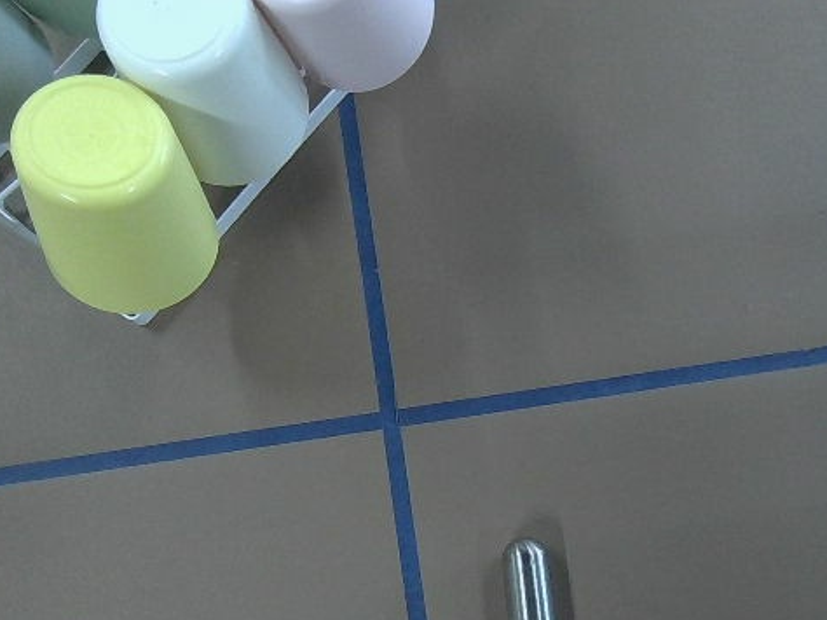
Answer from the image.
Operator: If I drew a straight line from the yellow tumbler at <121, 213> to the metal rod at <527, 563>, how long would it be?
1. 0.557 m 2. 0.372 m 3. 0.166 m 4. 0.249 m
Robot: 4
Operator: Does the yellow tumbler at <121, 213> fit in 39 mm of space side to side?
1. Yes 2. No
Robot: 2
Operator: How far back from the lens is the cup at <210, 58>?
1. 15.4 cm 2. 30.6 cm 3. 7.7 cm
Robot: 2
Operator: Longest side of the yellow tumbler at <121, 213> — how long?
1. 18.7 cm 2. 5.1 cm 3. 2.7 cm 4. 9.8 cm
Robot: 4
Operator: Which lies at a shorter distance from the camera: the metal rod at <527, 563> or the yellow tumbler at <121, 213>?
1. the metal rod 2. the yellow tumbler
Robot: 2
